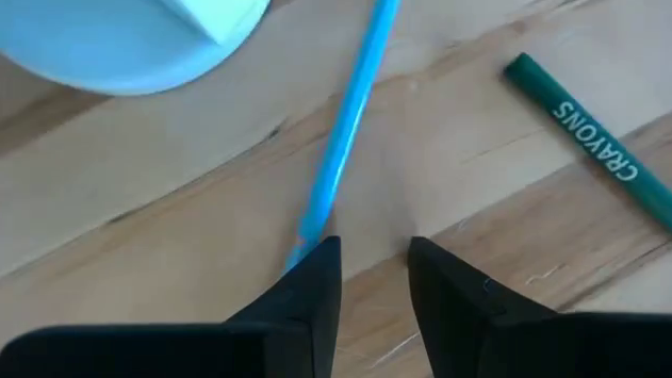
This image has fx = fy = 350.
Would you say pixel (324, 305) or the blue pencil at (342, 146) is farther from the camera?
blue pencil at (342, 146)

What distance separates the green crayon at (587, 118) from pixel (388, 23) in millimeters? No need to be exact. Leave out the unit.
71

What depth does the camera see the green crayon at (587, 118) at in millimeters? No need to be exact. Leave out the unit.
108

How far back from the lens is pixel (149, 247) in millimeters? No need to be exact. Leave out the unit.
116

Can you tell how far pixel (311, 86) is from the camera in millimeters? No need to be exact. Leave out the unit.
113

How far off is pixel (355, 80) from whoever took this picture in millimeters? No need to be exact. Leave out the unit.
113

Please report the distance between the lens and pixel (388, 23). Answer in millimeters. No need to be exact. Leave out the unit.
112

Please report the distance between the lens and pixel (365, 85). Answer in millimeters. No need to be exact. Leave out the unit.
112

